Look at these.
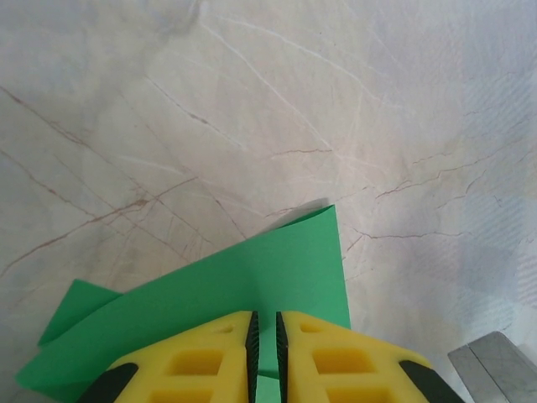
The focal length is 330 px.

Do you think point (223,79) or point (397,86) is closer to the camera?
point (223,79)

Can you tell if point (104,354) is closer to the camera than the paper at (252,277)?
yes

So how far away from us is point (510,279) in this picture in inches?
9.6

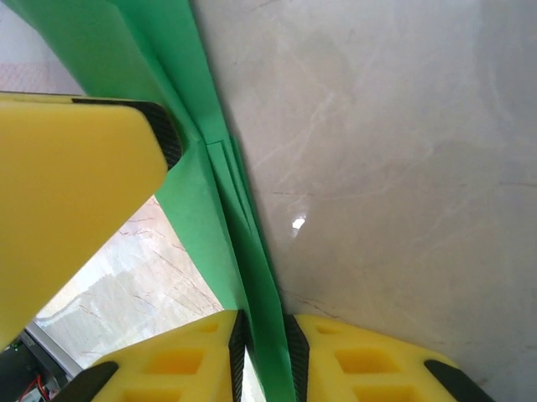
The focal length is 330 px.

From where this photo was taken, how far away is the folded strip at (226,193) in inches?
3.3

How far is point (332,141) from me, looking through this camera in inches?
2.5

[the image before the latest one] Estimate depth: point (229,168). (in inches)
3.3

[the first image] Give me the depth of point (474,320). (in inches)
8.3

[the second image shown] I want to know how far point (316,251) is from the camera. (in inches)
3.0

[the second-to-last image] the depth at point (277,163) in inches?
3.7

